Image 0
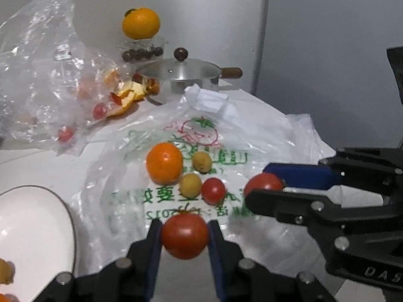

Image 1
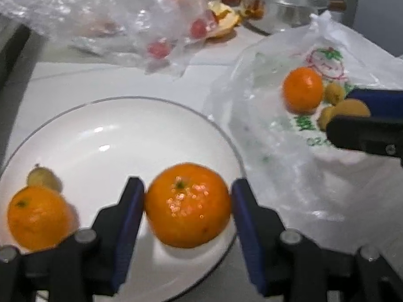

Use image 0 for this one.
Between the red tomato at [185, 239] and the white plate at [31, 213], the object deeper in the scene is the white plate.
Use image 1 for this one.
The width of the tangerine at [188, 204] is 1.5 in.
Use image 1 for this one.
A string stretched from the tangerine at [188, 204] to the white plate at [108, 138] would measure 5.4 in.
